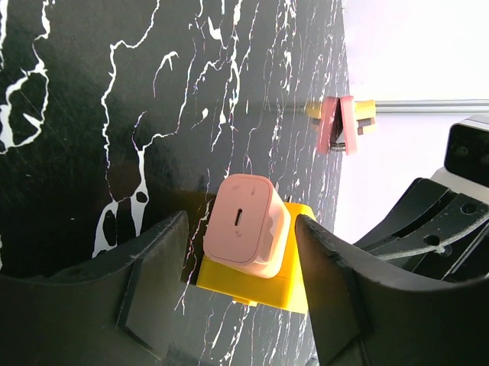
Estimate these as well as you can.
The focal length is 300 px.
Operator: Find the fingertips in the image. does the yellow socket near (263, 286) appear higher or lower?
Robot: Lower.
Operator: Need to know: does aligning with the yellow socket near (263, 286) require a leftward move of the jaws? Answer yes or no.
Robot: No.
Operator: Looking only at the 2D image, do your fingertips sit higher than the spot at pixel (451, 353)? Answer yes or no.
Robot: Yes.
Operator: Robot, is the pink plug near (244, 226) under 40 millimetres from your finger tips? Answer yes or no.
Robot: Yes.
